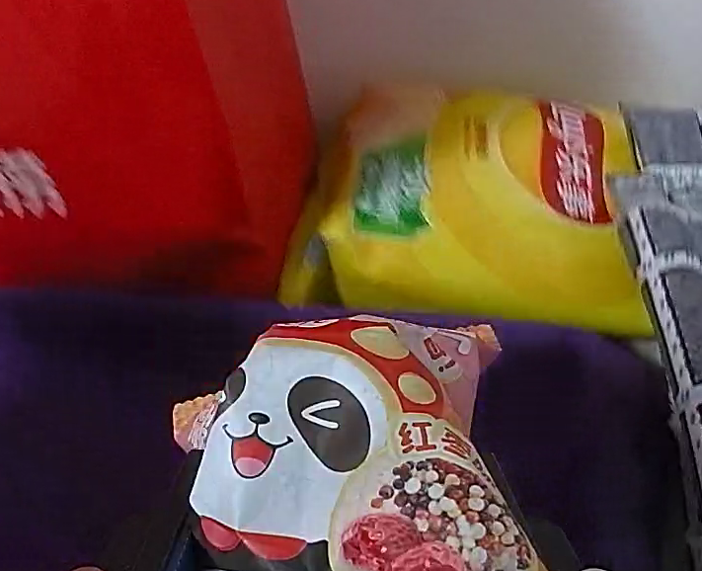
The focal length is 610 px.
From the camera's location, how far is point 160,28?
0.446 feet

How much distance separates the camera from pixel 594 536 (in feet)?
0.49

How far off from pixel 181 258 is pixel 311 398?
0.418 ft

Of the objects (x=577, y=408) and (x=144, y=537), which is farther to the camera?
(x=577, y=408)

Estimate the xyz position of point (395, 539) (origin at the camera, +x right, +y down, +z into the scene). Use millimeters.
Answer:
(6, 33, 75)

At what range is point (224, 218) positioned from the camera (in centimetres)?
18.9

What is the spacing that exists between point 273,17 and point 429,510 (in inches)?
7.60

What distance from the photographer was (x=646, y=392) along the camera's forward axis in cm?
18.0

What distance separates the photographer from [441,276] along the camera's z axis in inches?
8.15

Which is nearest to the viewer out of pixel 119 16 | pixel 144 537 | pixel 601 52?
pixel 144 537

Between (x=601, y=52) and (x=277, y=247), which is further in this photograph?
(x=601, y=52)

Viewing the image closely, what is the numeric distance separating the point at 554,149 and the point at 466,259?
6.4cm

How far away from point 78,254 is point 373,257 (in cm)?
10.8

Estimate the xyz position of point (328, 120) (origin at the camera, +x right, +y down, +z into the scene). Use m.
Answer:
(-0.011, -0.079, 0.283)

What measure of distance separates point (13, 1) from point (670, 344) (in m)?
0.20

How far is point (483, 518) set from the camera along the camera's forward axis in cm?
7.7

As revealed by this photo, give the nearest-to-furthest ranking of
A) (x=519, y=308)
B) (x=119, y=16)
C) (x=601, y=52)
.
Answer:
(x=119, y=16)
(x=519, y=308)
(x=601, y=52)

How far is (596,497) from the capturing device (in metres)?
0.16

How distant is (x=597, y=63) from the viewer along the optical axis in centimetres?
25.4

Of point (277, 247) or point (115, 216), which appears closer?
point (115, 216)

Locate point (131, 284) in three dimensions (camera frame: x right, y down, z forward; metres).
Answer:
(-0.082, -0.001, 0.218)

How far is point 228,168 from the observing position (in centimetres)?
17.5

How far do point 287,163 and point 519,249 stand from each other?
0.09 metres
